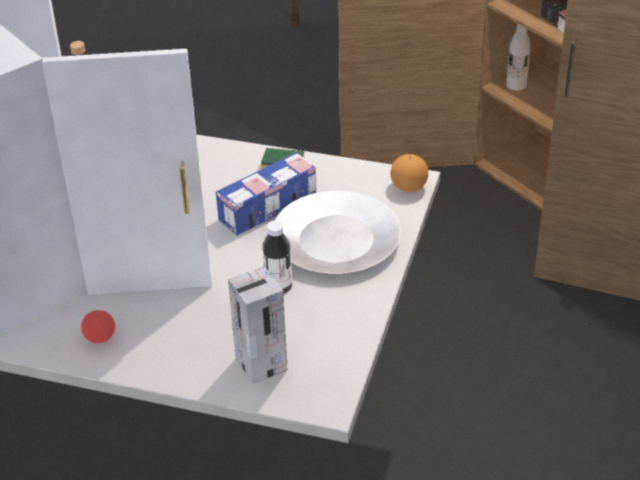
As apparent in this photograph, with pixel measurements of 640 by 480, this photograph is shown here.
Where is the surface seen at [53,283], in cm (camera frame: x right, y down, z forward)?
(-50.6, 8.3, 230.7)

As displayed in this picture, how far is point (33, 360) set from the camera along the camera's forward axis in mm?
2241

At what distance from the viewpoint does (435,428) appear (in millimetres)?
2965

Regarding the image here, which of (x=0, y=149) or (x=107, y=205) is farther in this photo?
(x=107, y=205)

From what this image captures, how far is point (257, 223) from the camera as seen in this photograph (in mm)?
2521

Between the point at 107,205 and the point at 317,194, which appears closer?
the point at 107,205

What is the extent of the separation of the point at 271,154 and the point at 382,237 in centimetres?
34.7

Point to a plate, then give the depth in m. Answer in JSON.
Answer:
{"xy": [339, 231], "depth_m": 2.499}

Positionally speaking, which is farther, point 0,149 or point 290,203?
point 290,203

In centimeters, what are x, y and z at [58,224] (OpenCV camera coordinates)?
(-48.3, -2.9, 224.1)

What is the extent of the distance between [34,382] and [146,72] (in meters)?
1.314

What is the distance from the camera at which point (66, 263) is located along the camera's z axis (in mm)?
2303

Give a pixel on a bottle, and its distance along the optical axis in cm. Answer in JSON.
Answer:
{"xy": [278, 255], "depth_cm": 229.8}

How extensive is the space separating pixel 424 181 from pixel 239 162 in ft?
1.385

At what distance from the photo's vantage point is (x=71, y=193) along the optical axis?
2.208m

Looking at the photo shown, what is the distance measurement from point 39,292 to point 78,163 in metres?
0.286

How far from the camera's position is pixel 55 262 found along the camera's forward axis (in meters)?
2.283

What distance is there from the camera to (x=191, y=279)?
7.762ft

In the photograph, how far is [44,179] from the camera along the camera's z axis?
2.167m
